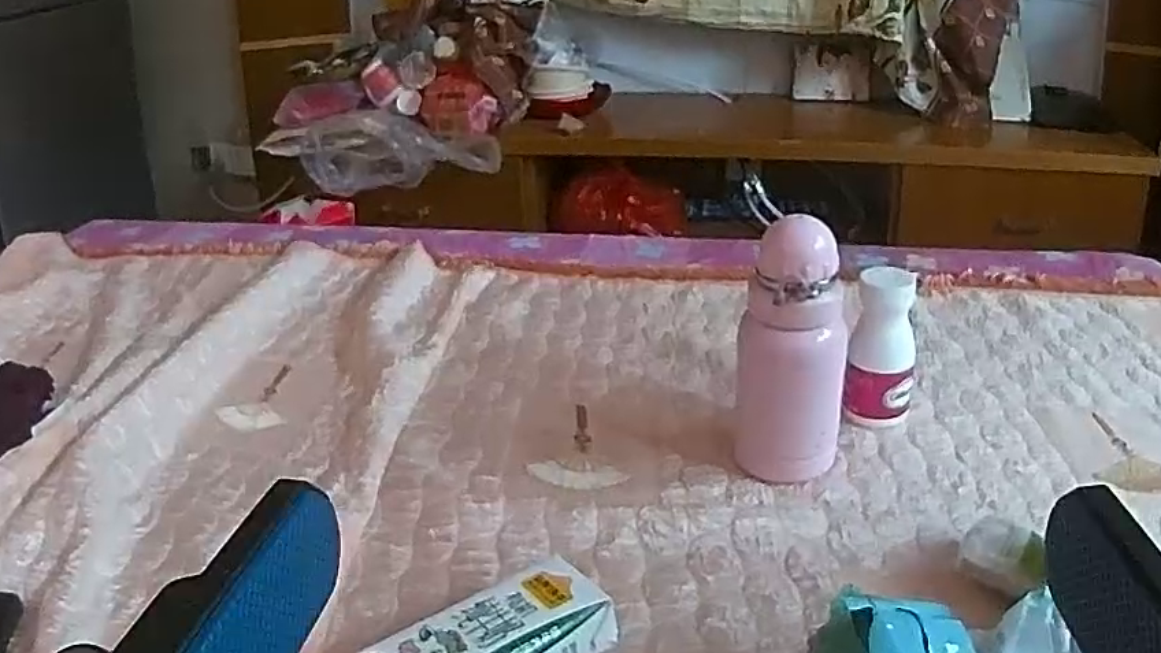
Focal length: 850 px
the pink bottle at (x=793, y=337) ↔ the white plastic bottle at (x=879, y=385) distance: 5 in
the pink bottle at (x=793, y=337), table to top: 6 in
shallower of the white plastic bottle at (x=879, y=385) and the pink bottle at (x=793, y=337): The pink bottle
